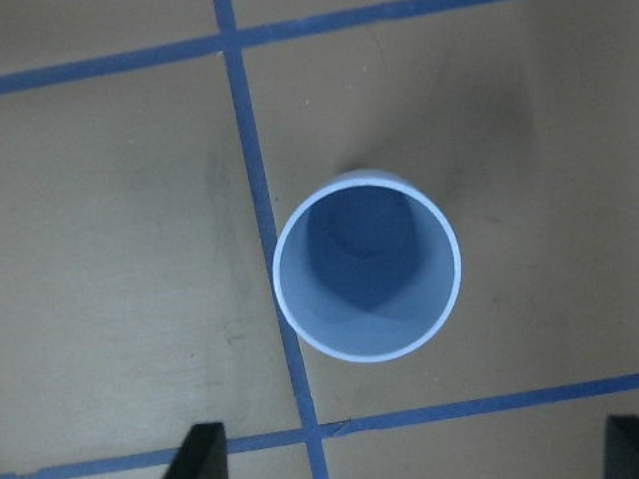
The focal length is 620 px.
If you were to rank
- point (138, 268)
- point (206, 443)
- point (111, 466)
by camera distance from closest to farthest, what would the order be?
point (206, 443) < point (138, 268) < point (111, 466)

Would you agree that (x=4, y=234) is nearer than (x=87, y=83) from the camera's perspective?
No

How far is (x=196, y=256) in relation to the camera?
37.2cm

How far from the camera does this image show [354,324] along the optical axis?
29.6 cm

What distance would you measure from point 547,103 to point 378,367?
18.4 cm

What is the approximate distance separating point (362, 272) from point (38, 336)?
0.658ft

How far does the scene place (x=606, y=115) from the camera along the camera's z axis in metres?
0.334

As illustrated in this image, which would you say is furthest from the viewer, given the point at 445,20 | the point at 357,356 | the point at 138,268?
the point at 138,268

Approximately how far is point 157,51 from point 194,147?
0.056m

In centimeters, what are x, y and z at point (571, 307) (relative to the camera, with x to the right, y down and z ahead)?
(14.9, 4.0, 36.2)

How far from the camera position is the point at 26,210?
372 mm

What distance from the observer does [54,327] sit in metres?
0.389

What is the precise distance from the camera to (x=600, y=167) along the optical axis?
13.42 inches

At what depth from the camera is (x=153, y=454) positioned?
406 millimetres

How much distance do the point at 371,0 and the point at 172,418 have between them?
276 millimetres

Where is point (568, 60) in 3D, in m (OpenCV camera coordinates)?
(0.136, -0.098, 0.328)

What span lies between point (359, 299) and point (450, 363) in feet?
0.300

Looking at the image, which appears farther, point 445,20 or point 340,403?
point 340,403

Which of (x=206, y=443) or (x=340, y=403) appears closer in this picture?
(x=206, y=443)

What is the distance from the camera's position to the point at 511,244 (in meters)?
0.356

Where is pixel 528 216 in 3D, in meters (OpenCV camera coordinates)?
(0.120, -0.013, 0.351)

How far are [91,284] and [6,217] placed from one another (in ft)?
0.202

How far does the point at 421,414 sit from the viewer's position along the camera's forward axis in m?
0.386
